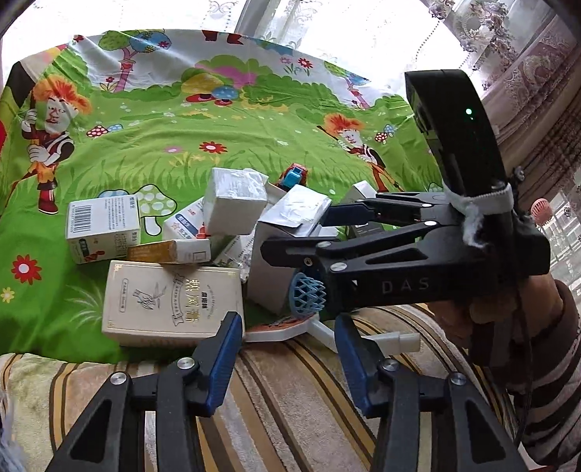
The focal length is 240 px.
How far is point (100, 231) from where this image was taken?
0.146 metres

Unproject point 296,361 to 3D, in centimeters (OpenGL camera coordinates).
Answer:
(0.4, -8.5, -14.9)

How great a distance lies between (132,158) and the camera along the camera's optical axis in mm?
255

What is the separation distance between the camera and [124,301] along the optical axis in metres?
0.121

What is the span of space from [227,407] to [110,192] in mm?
247

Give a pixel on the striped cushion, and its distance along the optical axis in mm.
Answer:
[292, 414], 108 mm

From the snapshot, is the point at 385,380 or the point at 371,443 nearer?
the point at 385,380

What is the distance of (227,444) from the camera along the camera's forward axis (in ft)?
0.274

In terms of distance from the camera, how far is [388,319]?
20.2cm

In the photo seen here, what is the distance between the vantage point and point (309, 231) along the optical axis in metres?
0.155

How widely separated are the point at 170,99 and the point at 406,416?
515 mm

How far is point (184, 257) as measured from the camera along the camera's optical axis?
0.464 ft

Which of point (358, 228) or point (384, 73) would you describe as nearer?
point (358, 228)

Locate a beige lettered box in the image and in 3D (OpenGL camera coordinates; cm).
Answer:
(171,297), at (-7.6, -3.8, -13.7)

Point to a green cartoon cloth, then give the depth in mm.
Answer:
(167, 141), 299 mm

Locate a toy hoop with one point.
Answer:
(309, 293)

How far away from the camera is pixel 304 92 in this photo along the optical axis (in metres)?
0.523

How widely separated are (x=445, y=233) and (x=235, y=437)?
0.477 feet

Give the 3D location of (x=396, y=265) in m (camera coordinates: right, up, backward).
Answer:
(0.043, -0.011, -0.090)

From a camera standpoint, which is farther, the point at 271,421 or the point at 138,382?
the point at 271,421

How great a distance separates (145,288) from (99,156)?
239 millimetres
